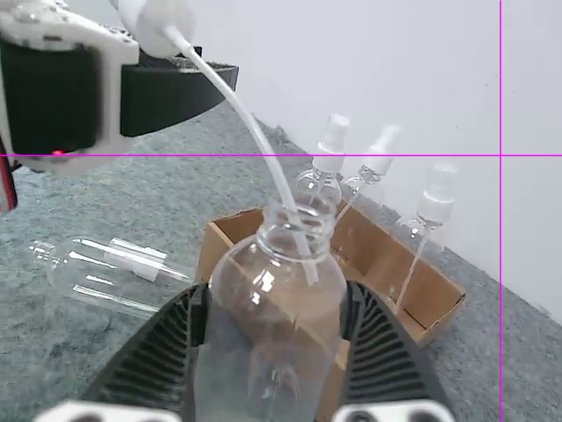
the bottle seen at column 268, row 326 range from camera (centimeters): 11.4
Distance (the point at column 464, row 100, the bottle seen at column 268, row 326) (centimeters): 41.9
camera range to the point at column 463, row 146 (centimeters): 45.6
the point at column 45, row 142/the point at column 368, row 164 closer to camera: point at column 45, row 142
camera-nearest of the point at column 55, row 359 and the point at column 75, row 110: point at column 75, row 110
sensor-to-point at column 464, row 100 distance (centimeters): 44.5
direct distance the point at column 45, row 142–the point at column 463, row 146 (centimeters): 43.5
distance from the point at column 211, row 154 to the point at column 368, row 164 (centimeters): 25.0
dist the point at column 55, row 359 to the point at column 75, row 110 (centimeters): 17.7
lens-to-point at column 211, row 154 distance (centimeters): 50.8
